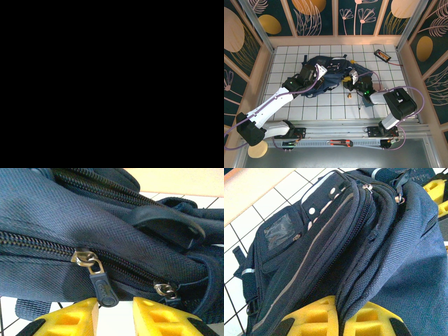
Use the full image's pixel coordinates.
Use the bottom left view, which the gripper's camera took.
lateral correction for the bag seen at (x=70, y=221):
left
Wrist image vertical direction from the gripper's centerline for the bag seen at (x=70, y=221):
up
